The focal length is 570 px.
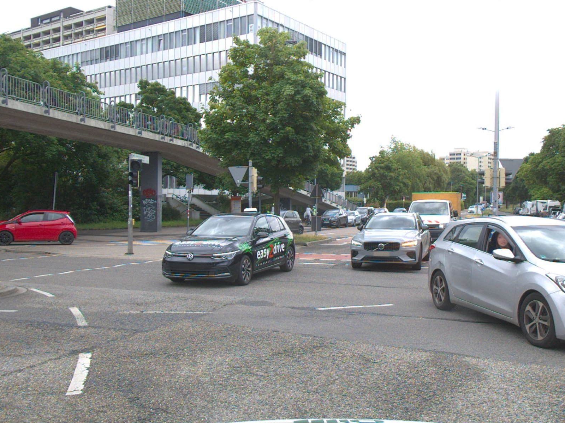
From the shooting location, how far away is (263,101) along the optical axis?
23.3 meters

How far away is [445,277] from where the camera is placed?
8988mm

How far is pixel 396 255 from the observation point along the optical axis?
14.2 m

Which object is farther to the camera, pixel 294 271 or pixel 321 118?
pixel 321 118

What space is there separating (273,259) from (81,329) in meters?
6.26

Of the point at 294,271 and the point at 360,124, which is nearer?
the point at 294,271

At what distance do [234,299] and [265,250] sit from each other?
2.90 metres

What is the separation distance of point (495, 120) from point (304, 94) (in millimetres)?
7819

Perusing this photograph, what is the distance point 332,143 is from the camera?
26271 millimetres

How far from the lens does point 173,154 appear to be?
118ft

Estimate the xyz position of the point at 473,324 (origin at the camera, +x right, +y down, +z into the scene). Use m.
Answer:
(2.64, 1.50, 7.79)

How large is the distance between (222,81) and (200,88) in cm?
5599

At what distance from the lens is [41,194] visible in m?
40.8

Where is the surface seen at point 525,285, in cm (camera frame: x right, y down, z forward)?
(291, 85, 672)

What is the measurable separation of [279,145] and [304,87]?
8.47 feet

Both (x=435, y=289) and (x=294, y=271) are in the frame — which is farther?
(x=294, y=271)

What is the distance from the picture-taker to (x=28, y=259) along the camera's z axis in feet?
59.4

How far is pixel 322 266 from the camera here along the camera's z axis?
15.5m

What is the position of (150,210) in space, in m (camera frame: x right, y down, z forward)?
(-7.90, -0.04, 34.72)

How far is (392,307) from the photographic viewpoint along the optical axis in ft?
30.4

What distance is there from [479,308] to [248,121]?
1775 centimetres

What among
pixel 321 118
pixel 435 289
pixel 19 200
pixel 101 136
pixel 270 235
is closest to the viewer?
pixel 435 289

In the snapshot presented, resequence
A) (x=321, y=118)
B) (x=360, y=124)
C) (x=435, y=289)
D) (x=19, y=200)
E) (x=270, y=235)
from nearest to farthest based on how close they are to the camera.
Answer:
1. (x=435, y=289)
2. (x=270, y=235)
3. (x=321, y=118)
4. (x=360, y=124)
5. (x=19, y=200)
